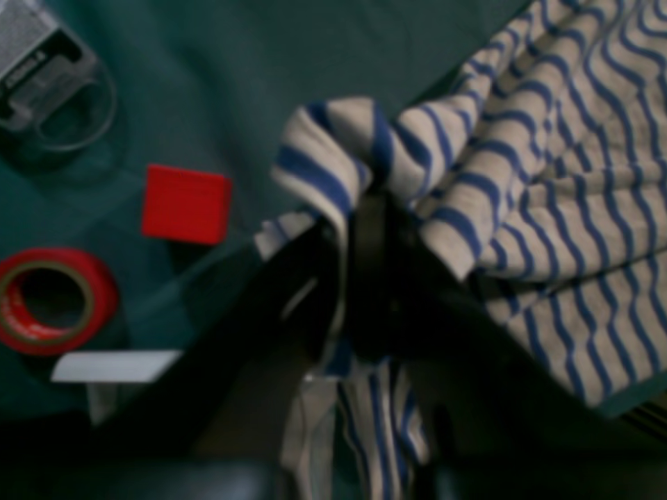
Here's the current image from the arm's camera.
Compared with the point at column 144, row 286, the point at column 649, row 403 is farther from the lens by 13 centimeters.
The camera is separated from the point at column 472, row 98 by 19 centimeters.
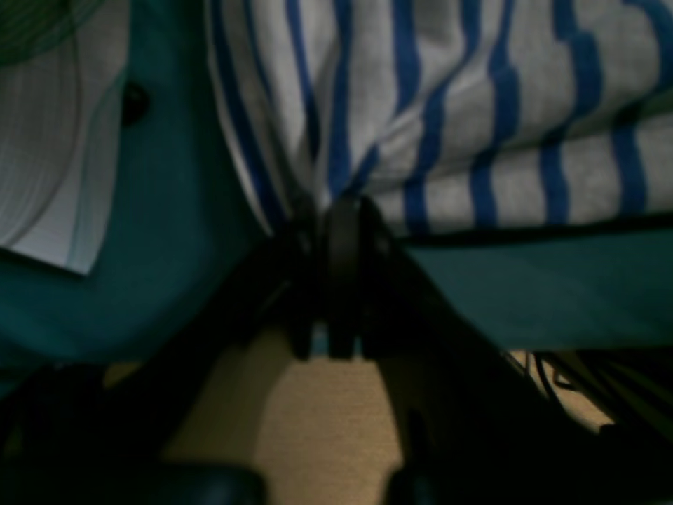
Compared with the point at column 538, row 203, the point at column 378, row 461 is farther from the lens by 82 centimeters.
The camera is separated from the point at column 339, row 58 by 11 centimeters.
